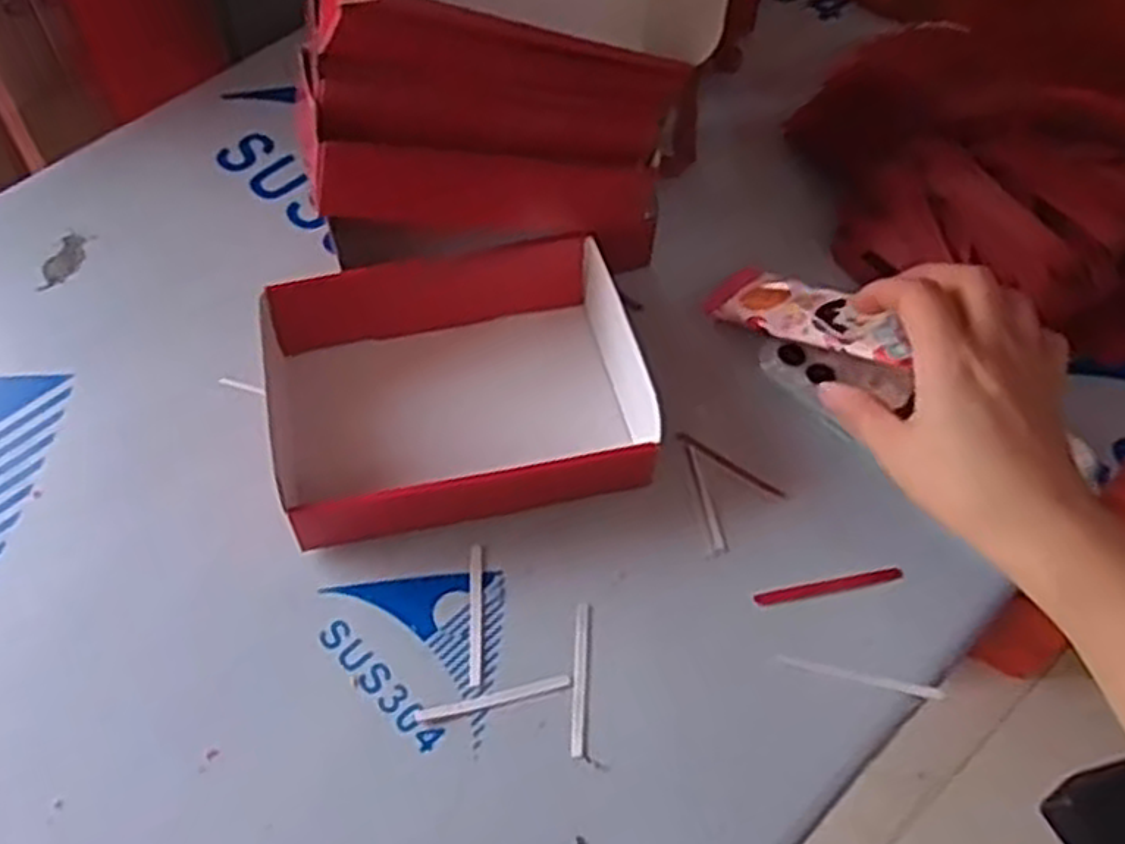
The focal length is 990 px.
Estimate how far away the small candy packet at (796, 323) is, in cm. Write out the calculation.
Endpoints: (706, 302), (911, 353)
True span ≈ 10.7 cm
Span in pixels = √((911 - 706)² + (353 - 302)²) = 211 px
Distance = focal length · true span / span in pixels = 990 · 10.7 / 211 = 50.2 cm
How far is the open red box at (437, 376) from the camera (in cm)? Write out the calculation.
Endpoints: (266, 425), (644, 355)
True span ≈ 19.2 cm
Span in pixels = √((644 - 266)² + (425 - 355)²) = 384 px
Distance = focal length · true span / span in pixels = 990 · 19.2 / 384 = 49.5 cm
